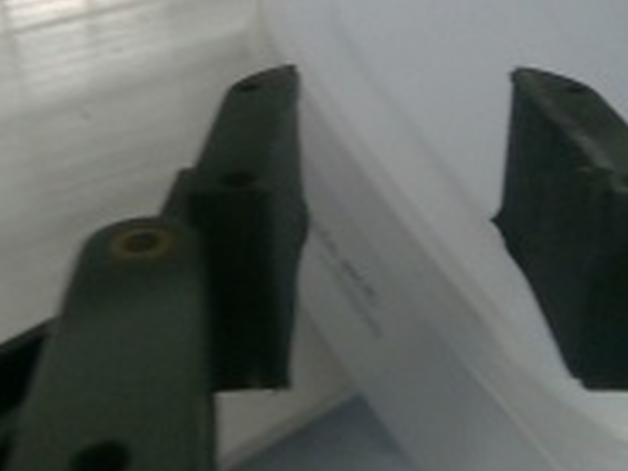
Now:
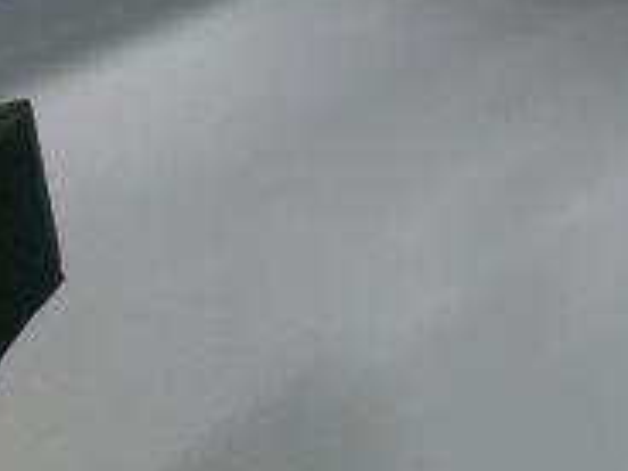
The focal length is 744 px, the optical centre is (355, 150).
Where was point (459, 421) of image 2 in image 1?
out of view
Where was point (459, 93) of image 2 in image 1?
out of view
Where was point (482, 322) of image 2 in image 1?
out of view
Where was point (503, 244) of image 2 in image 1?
out of view
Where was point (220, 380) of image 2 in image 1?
out of view
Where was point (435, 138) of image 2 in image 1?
out of view
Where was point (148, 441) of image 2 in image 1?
out of view
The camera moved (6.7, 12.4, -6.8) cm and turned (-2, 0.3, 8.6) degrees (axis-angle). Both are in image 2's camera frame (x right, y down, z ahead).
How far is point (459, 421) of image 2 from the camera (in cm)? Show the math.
In image 1: out of view, so can't triangulate
Depth ~ 14.3 cm
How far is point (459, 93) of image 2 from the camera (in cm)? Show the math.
In image 1: out of view, so can't triangulate
Depth ~ 20.0 cm
